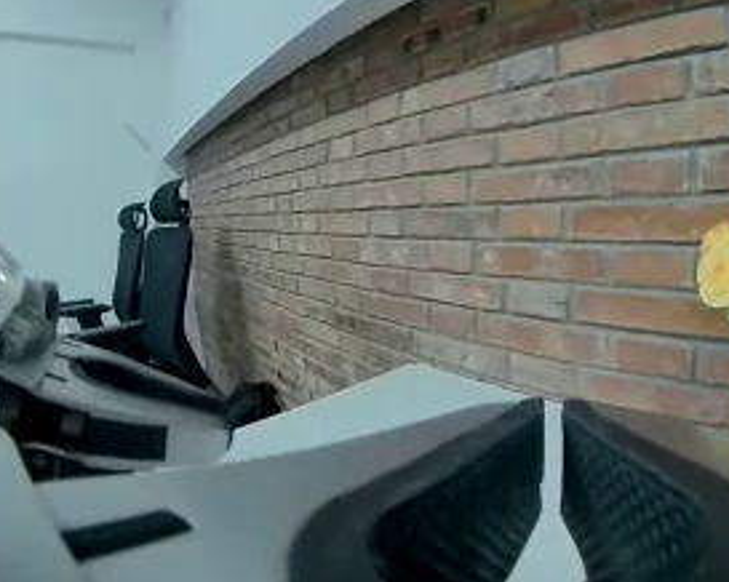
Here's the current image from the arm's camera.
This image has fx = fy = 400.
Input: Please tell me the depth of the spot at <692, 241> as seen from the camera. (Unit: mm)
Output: 354
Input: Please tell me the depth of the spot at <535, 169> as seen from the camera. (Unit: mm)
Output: 525
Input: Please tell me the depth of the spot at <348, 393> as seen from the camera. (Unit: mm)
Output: 760
